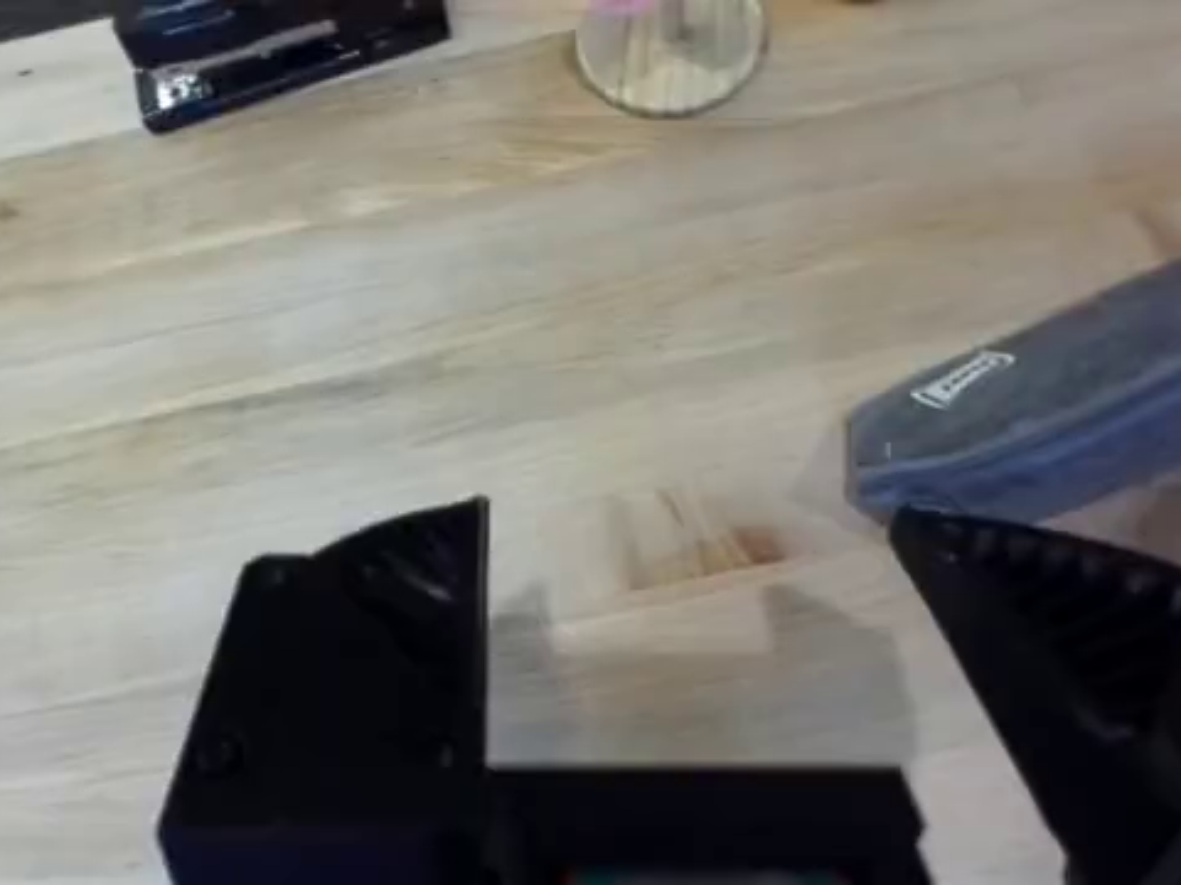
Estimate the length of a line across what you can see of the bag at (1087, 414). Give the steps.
Real size: about 7.5 cm
Edges: (1046, 319), (1119, 489)
Size in pixels = sqrt((1119 - 1046)^2 + (489 - 319)^2) = 185 px
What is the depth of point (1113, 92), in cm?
46.0
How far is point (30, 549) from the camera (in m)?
0.459
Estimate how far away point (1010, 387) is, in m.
0.353
